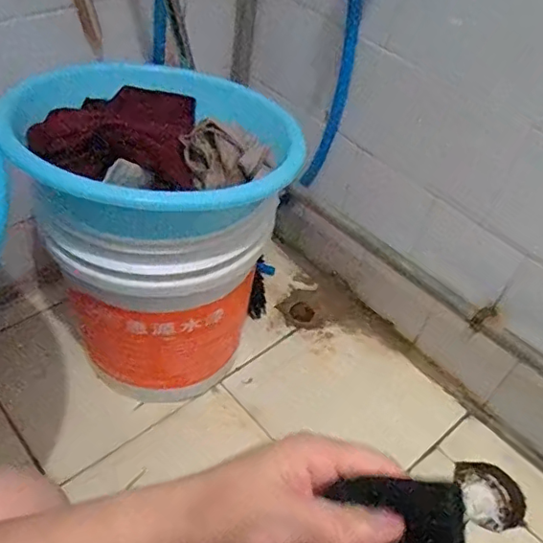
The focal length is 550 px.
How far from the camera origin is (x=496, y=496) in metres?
0.851

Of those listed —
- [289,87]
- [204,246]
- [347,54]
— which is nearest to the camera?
[204,246]

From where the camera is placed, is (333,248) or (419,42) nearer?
(419,42)

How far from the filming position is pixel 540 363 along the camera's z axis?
80.7cm

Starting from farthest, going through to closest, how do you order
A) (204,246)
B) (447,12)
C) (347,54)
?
1. (347,54)
2. (447,12)
3. (204,246)

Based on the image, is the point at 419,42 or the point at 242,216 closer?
the point at 242,216

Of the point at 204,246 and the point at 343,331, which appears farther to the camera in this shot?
the point at 343,331

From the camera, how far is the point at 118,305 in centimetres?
68.4

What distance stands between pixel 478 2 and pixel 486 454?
0.650 meters

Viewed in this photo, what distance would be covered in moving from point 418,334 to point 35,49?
2.426 feet

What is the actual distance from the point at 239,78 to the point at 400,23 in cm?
31.2

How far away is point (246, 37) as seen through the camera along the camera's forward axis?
0.920 metres

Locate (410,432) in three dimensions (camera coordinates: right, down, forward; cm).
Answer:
(22.6, 26.4, 88.6)

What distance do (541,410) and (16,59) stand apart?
3.038ft

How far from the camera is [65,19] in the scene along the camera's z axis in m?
0.788

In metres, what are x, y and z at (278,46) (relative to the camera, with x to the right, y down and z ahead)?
(0.010, -0.366, 0.927)

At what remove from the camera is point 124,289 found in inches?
25.75

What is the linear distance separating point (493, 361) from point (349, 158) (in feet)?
1.300

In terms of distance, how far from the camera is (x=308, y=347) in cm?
96.8

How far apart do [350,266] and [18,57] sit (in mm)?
619

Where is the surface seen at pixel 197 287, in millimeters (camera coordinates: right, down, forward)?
(-88, 20, 649)

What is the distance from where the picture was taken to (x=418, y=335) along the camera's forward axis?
94.7cm

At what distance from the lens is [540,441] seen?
2.842 ft
